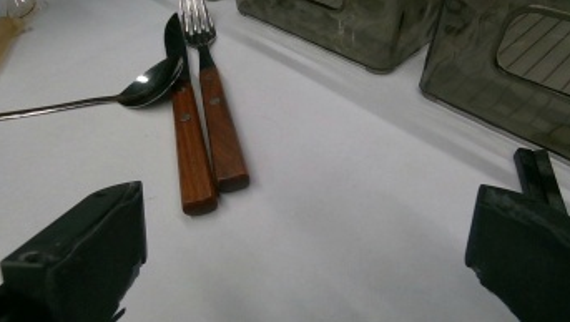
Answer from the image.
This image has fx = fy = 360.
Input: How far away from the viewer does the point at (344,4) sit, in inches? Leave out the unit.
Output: 8.6
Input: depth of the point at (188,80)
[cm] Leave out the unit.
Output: 22.7
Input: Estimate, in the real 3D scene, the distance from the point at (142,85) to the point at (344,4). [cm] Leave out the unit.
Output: 13.2
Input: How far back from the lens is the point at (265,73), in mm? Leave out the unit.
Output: 240
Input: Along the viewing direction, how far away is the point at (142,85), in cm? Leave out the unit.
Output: 22.1
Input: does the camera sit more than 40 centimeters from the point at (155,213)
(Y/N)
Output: N
